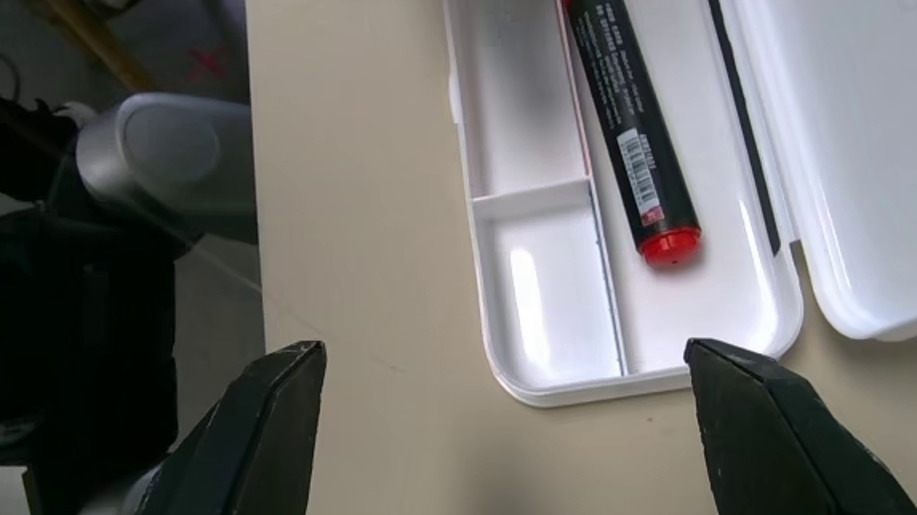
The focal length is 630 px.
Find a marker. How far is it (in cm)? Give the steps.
Position in the image: (653, 191)
Edge pixels: (597, 109), (653, 92)
Apparent size = √((653 - 597)² + (109 - 92)²) = 59 px
True size ≈ 1.7 cm
Distance from the camera = focal length · true size / apparent size = 630 · 1.7 / 59 = 18.2 cm
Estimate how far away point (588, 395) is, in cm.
18.1
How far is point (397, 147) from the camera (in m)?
0.220
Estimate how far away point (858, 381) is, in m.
0.169
